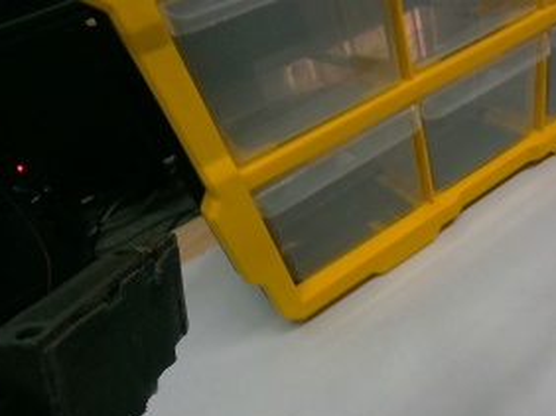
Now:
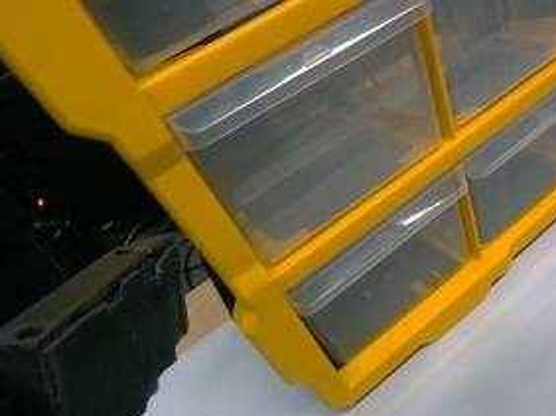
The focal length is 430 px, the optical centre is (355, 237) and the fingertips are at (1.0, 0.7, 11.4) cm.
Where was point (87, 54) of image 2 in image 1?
out of view
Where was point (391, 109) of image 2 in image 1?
[358, 55]
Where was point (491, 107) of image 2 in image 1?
[447, 58]
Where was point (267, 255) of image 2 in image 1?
[238, 155]
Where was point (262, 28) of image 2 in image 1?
out of view
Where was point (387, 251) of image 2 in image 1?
[345, 170]
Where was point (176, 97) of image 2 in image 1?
out of view
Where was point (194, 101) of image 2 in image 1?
out of view
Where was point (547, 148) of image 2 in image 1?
[502, 118]
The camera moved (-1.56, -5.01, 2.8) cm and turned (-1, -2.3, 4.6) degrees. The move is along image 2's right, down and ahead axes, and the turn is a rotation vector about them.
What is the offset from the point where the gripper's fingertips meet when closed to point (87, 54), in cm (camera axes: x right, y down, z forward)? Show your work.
Same point in image 1: out of view, so can't triangulate
Depth ≈ 12.3 cm
Right of the camera = (x - centre x) × depth / focal length = (87 - 355) × 12.3 / 430 = -7.7 cm
Down from the camera = (y - centre y) × depth / focal length = (54 - 237) × 12.3 / 430 = -5.2 cm
From the fingertips = (right, down, depth) - fingertips = (-7.7, -5.2, 12.3) - (1.0, 0.7, 11.4) = (-8.7, -5.9, 0.9) cm
Between the fingers? no
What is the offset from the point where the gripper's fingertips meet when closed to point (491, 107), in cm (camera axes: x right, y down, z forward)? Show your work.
Same point in image 1: (447, 58)
Lens distortion: small
Without the rotation = (447, 58) rotated by (1, 2.3, -4.6) degrees = (451, 40)
Parallax in y = 40 - 107 = -67 px
Pixels from centre = 40 - 237 = -197 px
Depth = (focal length × move down - pixels from centre × move ahead) / parallax = (430 × (-5.01) - (-197) × 2.8) / (-67) = (-2154.3 - (-551.6)) / (-67) = -1602.7 / (-67) = 23.9 cm
Right of the camera ≈ 7.7 cm
Down from the camera ≈ -7.3 cm
From the fingertips = (right, down, depth) - fingertips = (7.7, -7.3, 23.9) - (1.0, 0.7, 11.4) = (6.7, -8.0, 12.5) cm
Between the fingers? no
